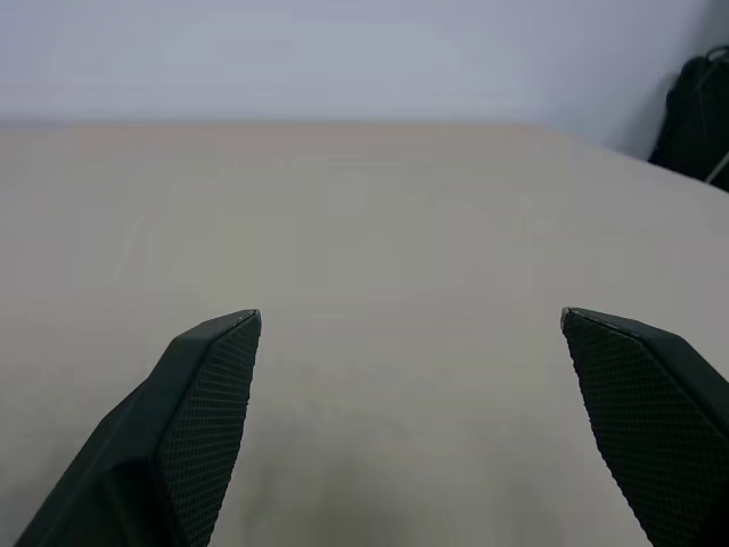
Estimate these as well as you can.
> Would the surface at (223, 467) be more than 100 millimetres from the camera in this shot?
no
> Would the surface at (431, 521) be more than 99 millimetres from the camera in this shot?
yes
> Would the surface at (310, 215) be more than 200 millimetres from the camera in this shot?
yes
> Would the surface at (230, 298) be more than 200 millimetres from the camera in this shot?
yes
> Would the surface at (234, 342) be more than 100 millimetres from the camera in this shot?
no
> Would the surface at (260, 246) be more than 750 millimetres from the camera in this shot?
no
